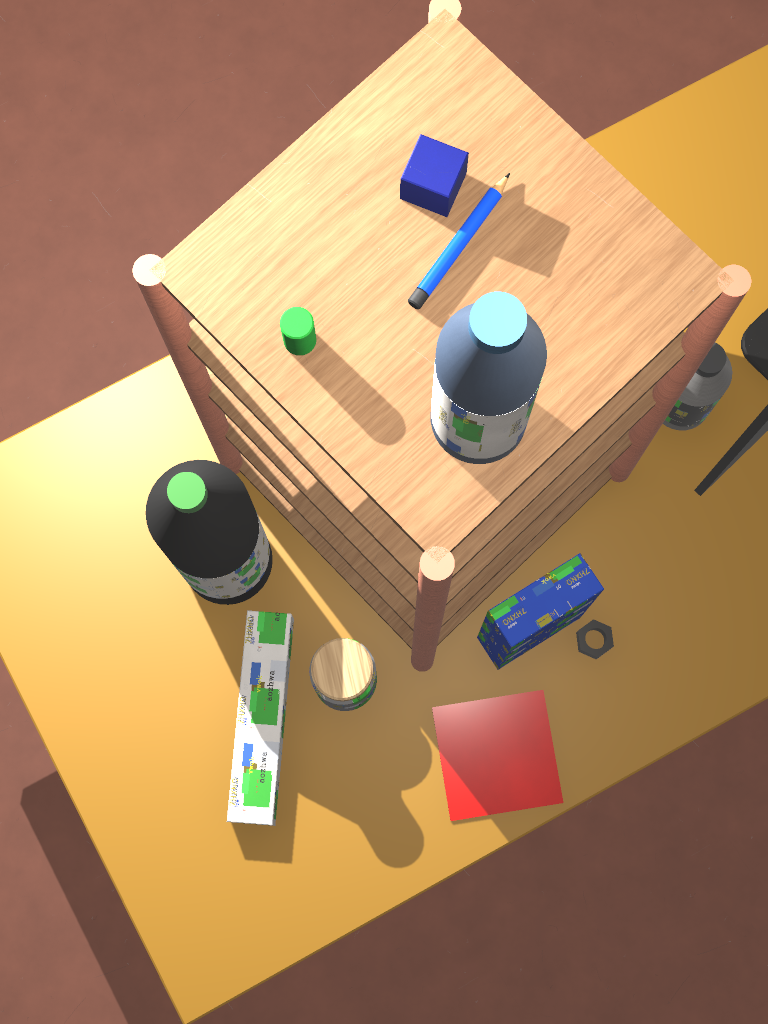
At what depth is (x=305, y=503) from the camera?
139.4 centimetres

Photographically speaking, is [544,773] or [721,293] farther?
[544,773]

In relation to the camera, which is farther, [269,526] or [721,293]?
[269,526]

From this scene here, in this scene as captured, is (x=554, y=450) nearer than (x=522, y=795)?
Yes

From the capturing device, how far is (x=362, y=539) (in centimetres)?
125.3

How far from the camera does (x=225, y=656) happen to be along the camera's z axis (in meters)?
1.51

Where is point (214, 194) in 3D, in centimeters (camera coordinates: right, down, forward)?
(-25.3, -47.3, 233.3)

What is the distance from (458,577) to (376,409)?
0.28 metres

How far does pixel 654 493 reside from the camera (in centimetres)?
154.0

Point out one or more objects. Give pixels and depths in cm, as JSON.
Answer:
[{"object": "pen", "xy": [457, 244], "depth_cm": 101.4}, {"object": "nut", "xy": [603, 631], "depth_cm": 149.6}]

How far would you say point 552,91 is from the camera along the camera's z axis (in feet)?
7.76

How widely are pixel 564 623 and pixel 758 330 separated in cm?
37.0

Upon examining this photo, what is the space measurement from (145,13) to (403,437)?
161.4 cm

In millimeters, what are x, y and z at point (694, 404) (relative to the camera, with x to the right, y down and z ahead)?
(290, -100, 1462)

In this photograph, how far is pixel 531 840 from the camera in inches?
84.11

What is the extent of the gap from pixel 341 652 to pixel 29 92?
1321mm

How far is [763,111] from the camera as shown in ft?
5.32

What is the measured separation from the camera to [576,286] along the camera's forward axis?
101.8 centimetres
